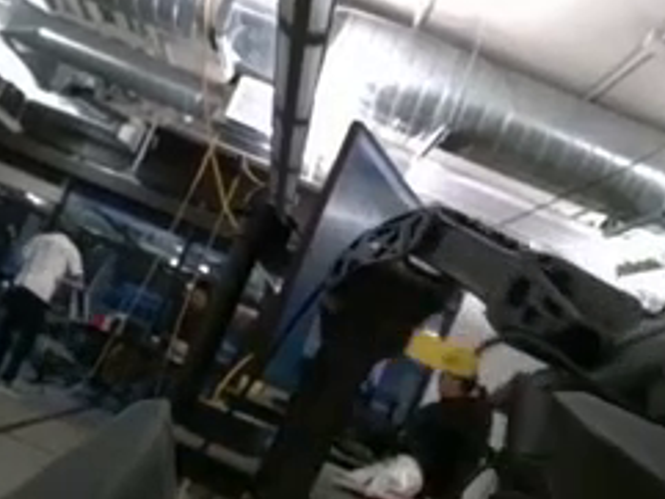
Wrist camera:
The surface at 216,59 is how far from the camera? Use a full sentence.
The distance between the lens and the surface at 216,59 is 455cm.

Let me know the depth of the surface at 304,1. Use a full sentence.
The range from the camera to the surface at 304,1 is 305cm.

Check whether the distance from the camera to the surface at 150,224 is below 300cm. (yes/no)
No

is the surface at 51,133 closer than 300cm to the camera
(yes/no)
No

